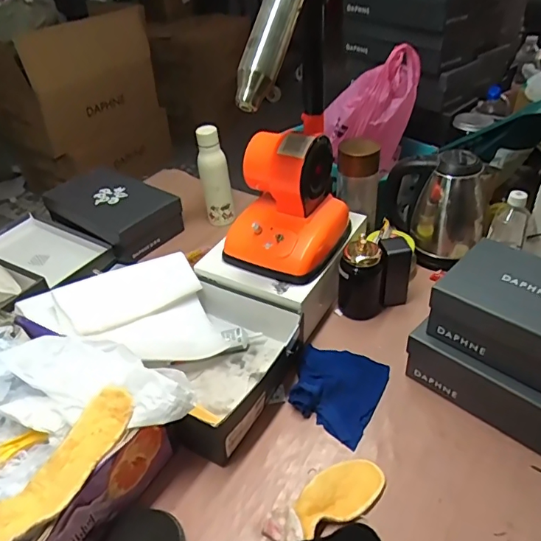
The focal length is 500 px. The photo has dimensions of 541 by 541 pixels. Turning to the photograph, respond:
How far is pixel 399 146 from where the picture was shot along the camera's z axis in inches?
47.35

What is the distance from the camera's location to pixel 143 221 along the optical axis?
1103 millimetres

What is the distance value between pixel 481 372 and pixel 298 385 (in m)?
0.272

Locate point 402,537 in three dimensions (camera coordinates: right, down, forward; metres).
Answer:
(0.167, 0.338, 0.628)

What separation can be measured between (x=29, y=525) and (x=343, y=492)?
15.02 inches

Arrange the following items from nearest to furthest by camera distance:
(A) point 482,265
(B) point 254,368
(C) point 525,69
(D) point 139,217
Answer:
1. (A) point 482,265
2. (B) point 254,368
3. (D) point 139,217
4. (C) point 525,69

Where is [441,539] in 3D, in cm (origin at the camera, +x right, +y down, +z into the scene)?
(21.6, 33.9, 62.7)

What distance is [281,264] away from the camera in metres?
0.852

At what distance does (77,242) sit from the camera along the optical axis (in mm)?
1159

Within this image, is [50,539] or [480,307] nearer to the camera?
[50,539]

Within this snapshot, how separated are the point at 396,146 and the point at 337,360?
0.584 meters

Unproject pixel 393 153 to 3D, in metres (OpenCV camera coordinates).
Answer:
(0.299, -0.284, 1.207)

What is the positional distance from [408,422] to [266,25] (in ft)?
1.980

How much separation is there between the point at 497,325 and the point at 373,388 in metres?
0.229

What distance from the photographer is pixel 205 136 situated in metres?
1.073

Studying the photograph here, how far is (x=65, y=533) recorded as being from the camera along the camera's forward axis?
0.557 meters

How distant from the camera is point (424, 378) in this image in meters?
0.796

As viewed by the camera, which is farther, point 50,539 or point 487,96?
point 487,96

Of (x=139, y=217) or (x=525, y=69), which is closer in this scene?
(x=139, y=217)

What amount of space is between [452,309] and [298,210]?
0.306m

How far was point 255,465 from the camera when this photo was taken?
0.711 m

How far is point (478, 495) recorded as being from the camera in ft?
2.172

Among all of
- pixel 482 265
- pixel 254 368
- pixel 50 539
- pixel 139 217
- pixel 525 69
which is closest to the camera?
pixel 50 539
